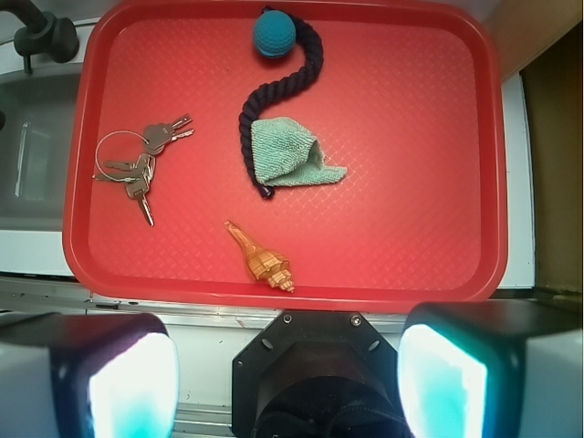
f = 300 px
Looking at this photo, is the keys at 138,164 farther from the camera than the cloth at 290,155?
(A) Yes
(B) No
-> A
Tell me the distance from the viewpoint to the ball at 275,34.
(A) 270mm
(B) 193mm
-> A
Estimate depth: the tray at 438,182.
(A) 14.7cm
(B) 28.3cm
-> B
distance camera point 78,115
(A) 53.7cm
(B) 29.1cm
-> B
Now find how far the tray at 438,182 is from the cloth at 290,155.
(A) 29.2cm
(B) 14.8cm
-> B
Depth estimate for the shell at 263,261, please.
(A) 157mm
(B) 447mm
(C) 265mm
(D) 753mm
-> C
